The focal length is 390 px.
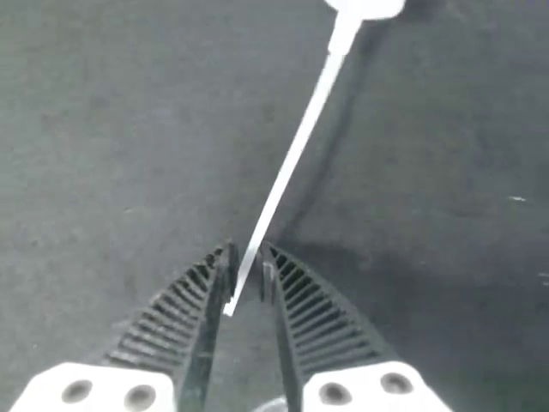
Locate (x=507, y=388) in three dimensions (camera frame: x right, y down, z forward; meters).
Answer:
(0.074, 0.058, 0.121)

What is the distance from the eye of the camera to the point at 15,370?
0.455 feet

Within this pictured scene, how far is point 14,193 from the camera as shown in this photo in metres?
0.14

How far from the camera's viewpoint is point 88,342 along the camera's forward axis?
0.447 feet

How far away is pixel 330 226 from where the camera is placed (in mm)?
124

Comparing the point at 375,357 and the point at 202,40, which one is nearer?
the point at 375,357

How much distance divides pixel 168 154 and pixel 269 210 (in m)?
0.04

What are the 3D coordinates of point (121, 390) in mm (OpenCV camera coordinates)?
(-28, 35, 73)

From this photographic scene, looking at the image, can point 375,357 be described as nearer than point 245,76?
Yes

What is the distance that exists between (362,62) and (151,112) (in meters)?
0.07

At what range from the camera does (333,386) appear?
7.6 centimetres

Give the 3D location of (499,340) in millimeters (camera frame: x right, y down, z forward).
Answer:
(71, 42, 120)

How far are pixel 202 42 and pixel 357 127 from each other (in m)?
0.06

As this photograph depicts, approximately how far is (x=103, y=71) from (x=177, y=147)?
0.119 feet

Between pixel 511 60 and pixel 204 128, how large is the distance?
0.10 meters

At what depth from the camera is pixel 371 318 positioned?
0.12 m

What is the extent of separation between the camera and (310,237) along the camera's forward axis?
0.411 feet

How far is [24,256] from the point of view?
0.14 metres

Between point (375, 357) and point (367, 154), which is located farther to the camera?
point (367, 154)

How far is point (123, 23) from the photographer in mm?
131
